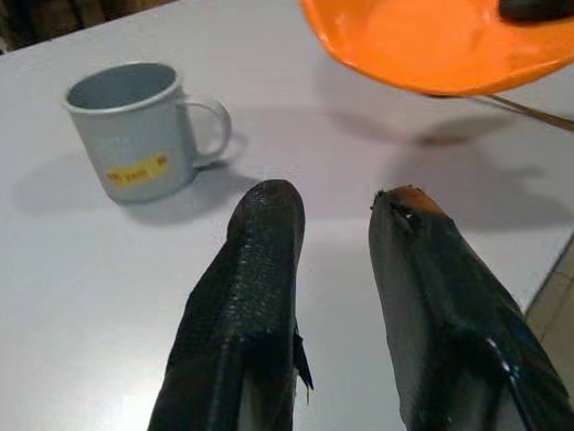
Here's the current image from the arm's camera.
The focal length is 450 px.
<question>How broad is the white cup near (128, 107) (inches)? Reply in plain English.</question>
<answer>The white cup near (128, 107) is approximately 3.5 inches in width.</answer>
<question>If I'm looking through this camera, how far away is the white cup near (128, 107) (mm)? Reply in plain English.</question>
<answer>The white cup near (128, 107) sits 282 millimeters from the camera.</answer>
